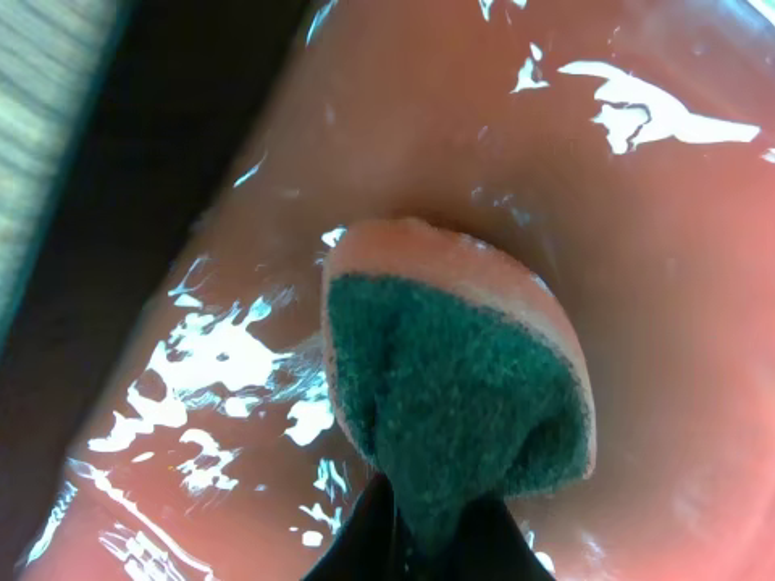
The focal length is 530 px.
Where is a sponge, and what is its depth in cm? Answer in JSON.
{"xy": [460, 388], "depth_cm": 7.8}
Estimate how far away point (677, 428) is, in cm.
11.1
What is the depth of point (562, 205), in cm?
9.5
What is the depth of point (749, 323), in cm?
10.1
